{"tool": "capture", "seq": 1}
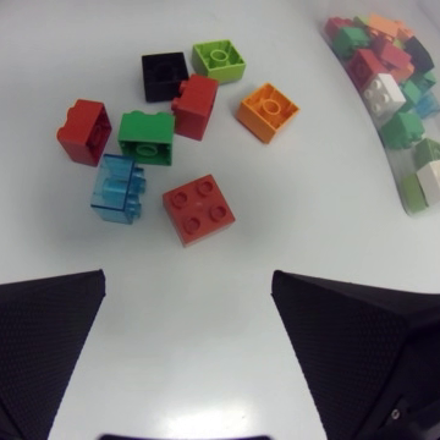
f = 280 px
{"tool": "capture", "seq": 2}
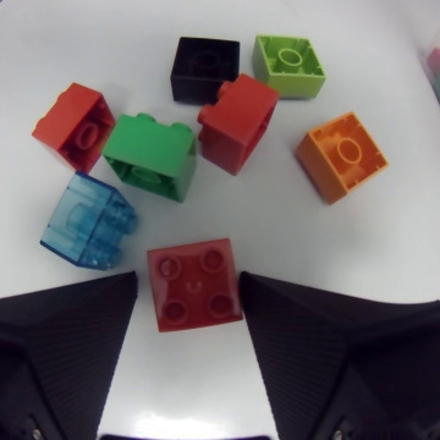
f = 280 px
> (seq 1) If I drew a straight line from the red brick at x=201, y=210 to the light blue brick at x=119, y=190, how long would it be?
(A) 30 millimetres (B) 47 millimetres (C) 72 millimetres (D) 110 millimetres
B
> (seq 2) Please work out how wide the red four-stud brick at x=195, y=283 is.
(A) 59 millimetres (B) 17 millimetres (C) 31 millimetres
C
